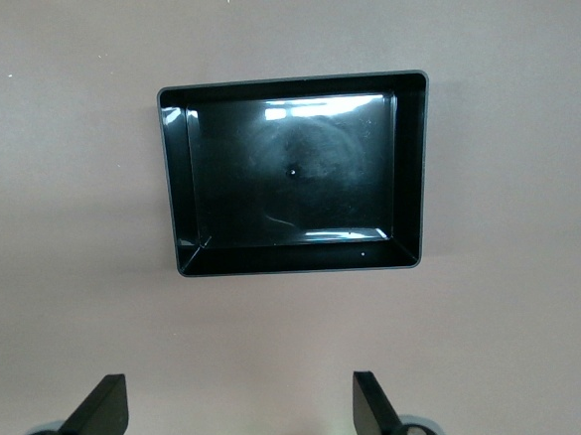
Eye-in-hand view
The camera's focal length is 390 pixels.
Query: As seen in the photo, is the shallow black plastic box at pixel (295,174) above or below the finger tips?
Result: Above.
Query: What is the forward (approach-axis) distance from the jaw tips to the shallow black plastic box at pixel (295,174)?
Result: About 16.8 inches.
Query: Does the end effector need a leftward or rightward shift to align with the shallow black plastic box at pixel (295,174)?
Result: Right.
